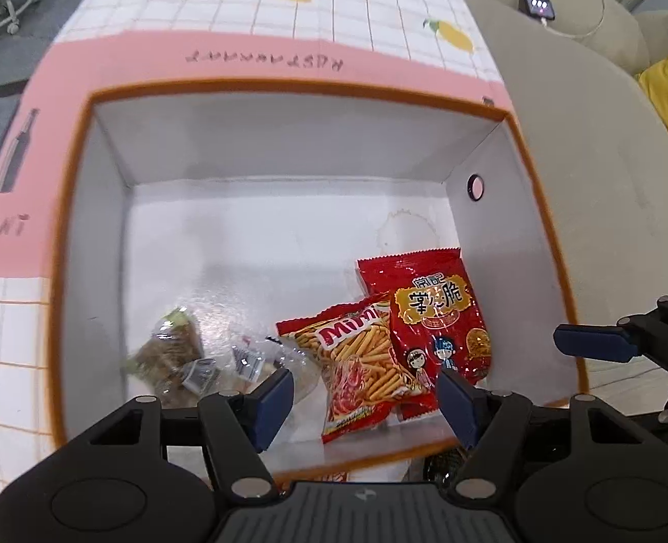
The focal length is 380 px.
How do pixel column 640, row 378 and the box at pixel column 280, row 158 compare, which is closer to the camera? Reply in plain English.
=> Of pixel column 640, row 378 and the box at pixel column 280, row 158, the shallower in depth is the box at pixel column 280, row 158.
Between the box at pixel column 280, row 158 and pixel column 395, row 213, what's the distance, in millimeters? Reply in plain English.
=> Going straight from the box at pixel column 280, row 158 to pixel column 395, row 213 covers 110 mm.
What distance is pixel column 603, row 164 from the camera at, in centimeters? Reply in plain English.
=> The distance from the camera to pixel column 603, row 164 is 45.1 cm.
